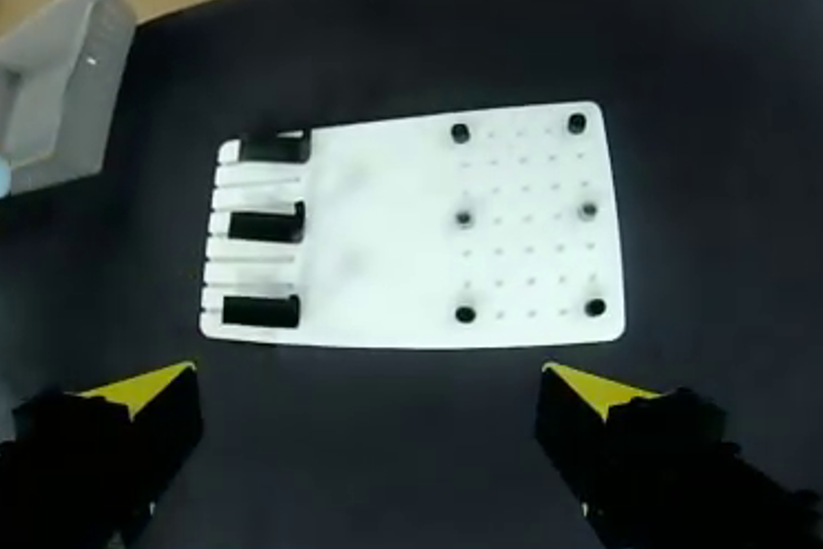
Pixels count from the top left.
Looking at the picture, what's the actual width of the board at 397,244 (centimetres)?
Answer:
Just about 15.8cm.
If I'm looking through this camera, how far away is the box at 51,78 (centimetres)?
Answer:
It's 52.1cm away.
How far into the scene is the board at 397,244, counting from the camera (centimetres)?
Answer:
30.9cm from the camera.
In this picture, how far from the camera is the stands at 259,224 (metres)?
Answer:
About 0.318m from the camera.
